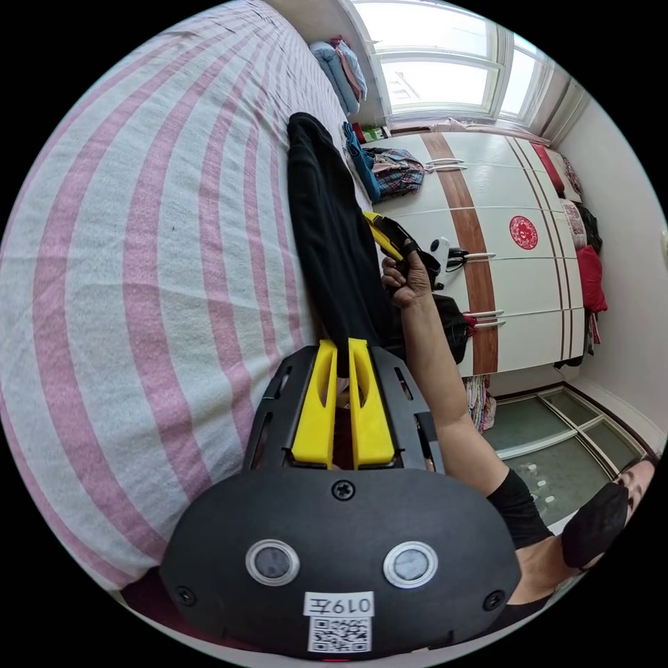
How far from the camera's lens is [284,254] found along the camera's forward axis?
15.3 cm

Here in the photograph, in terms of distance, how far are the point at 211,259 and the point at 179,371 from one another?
0.06 meters

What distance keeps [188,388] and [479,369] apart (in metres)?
1.96

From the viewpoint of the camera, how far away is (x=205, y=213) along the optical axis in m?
0.08

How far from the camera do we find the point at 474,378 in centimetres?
158.8

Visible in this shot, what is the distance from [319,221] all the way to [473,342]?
177.3cm

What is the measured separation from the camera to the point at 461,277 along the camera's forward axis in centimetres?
142.7

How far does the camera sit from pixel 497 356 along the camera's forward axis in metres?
1.41

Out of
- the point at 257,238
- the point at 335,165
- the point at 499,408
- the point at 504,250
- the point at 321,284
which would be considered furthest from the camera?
the point at 499,408

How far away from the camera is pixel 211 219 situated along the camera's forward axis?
0.08 m

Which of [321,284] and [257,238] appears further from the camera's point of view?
[321,284]

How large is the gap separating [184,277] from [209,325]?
25 mm

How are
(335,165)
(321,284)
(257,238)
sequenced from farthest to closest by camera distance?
(335,165) > (321,284) > (257,238)

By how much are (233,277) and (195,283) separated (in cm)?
2.7

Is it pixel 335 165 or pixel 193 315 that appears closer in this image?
pixel 193 315

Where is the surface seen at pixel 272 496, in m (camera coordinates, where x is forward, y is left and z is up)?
(0.043, 0.018, -0.045)

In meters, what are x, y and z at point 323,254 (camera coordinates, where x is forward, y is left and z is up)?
(0.182, 0.012, 0.082)

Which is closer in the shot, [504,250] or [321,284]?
[321,284]

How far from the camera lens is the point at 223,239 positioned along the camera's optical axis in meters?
0.09

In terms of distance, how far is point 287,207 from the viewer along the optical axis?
169 millimetres

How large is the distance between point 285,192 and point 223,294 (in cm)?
15.2

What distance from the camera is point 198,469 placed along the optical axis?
0.197 ft

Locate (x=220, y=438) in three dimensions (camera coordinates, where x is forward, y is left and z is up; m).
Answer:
(0.075, 0.054, -0.047)
